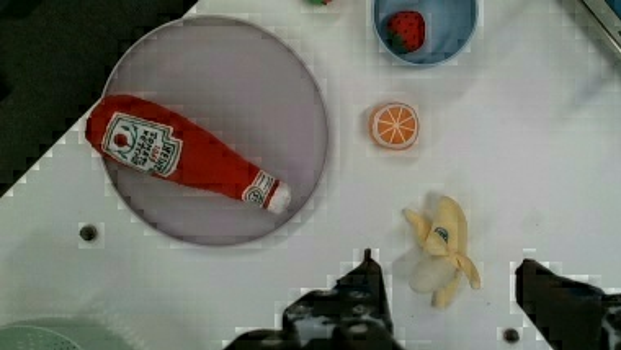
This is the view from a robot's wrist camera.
### Compared with the banana, which side edge of the frame is the red ketchup bottle @ <183, 161> closer to, right or left?
Left.

### Would it be false to say the banana is to the right of the red ketchup bottle @ <183, 161> from the camera's view?
No.

### With sorted(objs, key=lambda o: -o.x), would the blue bowl @ <425, 28> appear after or before a detection at the image's centre column?
Before.

